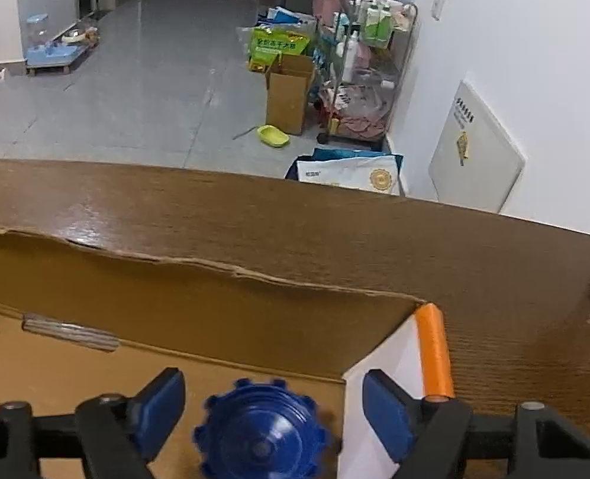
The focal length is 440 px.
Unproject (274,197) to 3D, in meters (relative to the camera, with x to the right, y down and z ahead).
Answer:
(-0.015, -0.030, 0.315)

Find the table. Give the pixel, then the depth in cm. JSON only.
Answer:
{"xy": [510, 271], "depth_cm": 30.1}

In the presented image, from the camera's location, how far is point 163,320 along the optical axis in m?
0.191

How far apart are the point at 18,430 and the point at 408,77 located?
176.8cm

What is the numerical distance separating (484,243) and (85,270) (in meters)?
0.278

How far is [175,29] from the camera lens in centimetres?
291.2

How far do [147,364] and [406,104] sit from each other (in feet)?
5.294

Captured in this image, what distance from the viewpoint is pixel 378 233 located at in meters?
0.304

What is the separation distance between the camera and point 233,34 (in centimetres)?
289.5

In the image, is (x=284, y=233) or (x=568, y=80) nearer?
(x=284, y=233)

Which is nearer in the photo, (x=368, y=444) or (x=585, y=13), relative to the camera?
(x=368, y=444)

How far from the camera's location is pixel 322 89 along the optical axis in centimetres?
193.7

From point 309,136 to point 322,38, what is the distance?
23.36 inches

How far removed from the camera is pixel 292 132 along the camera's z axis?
1.891 metres

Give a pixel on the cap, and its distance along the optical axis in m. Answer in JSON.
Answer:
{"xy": [264, 444], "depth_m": 0.164}

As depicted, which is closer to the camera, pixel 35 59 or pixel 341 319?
pixel 341 319

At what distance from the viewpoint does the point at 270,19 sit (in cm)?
237.9

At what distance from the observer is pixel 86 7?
2.929 metres

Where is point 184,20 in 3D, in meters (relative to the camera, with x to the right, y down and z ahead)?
(-0.839, -1.723, 3.067)
